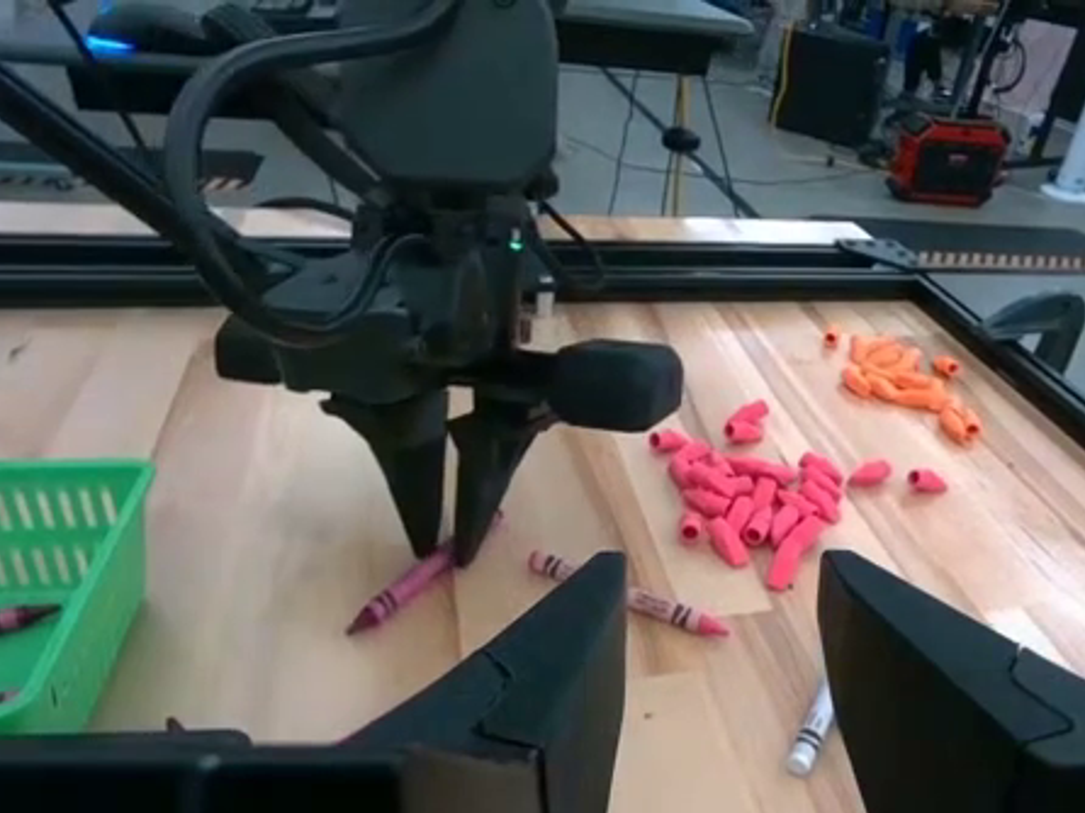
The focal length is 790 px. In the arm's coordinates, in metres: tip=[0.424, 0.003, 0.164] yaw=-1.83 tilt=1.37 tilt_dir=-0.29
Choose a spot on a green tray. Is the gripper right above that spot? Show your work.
Green tray: at (10, 534)
Where the gripper would land: below the picture
Error right in the picture ≈ -0.236 m
Error up in the picture ≈ 0.144 m
Picture right, in the arm's axes = (cos(yaw), sin(yaw)) = (cos(-1.83), sin(-1.83)) = (-0.256, -0.967)
Picture up, in the arm's axes = (-sin(yaw), cos(yaw)) = (0.967, -0.256)
Move = error right × picture right + error up × picture up = -0.236 × (-0.256, -0.967) + 0.144 × (0.967, -0.256) = (0.200, 0.191) m
Target = tip + move = (0.424, 0.003) + (0.200, 0.191) = (0.624, 0.194) m
Length of the move = √(0.200² + 0.191²) = 0.277 m
Lined up (within 0.02 m)? 0.277 ≥ 0.02, so no
